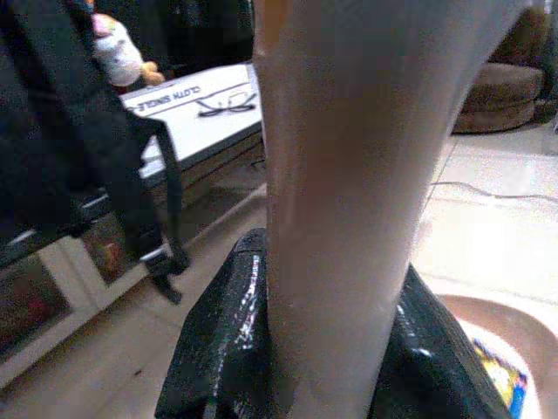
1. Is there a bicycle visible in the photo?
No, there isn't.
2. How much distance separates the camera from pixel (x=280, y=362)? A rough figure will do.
6 centimetres
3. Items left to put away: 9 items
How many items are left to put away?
9 items
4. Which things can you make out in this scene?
In view are a pair of eyeglasses, a white box with lettering, a plush toy, black straps with a buckle, a brown cushioned seat, a cable, a tiled floor and a round container with colorful items.
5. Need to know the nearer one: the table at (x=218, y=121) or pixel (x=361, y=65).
pixel (x=361, y=65)
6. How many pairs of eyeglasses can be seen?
There is one pair of eyeglasses.
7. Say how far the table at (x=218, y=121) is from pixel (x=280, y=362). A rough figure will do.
66 centimetres
